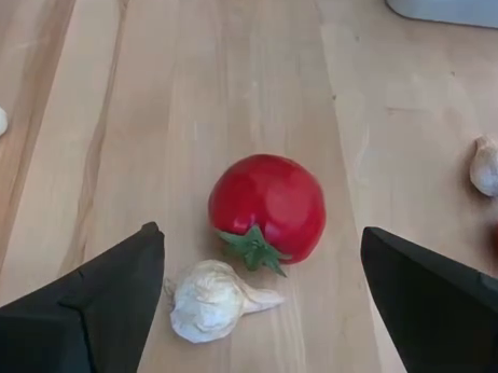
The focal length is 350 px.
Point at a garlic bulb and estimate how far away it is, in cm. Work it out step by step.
Pixel: (208, 300)
Edges: (198, 263), (235, 325)
Size in the image = √((235 - 198)² + (325 - 263)²) = 72 px
Actual size ≈ 3.8 cm
Distance = focal length × actual size / size in the image = 350 × 3.8 / 72 = 18.5 cm
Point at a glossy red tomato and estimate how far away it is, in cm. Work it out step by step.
Pixel: (267, 209)
Edges: (223, 175), (313, 248)
Size in the image = √((313 - 223)² + (248 - 175)²) = 116 px
Actual size ≈ 6.5 cm
Distance = focal length × actual size / size in the image = 350 × 6.5 / 116 = 19.6 cm
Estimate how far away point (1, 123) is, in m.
0.242
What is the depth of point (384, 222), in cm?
26.1
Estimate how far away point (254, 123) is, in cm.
28.6
